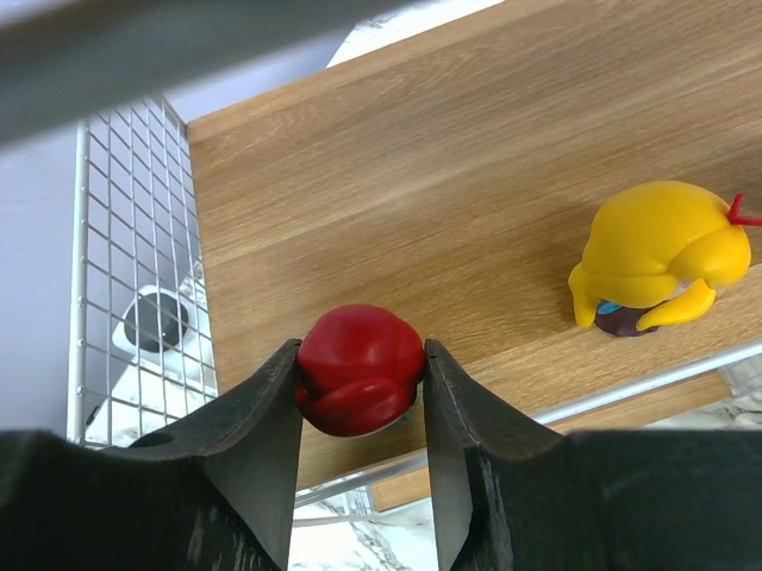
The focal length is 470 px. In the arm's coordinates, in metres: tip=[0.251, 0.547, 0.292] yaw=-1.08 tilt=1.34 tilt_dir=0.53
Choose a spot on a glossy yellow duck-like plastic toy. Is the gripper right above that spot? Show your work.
Glossy yellow duck-like plastic toy: pixel (668, 243)
Spot straight below the gripper: (365, 349)
Error right in the picture ≈ 0.083 m
Error up in the picture ≈ 0.009 m
Picture right, in the arm's axes = (cos(yaw), sin(yaw)) = (cos(-1.08), sin(-1.08)) = (0.471, -0.882)
Picture up, in the arm's axes = (-sin(yaw), cos(yaw)) = (0.882, 0.471)
Move = error right × picture right + error up × picture up = 0.083 × (0.471, -0.882) + 0.009 × (0.882, 0.471) = (0.047, -0.069) m
Goal = tip + move = (0.251, 0.547) + (0.047, -0.069) = (0.298, 0.478) m
Distance to move = √(0.047² + (-0.069)²) = 0.083 m
Lined up (within 0.02 m)? 0.083 ≥ 0.02, so no
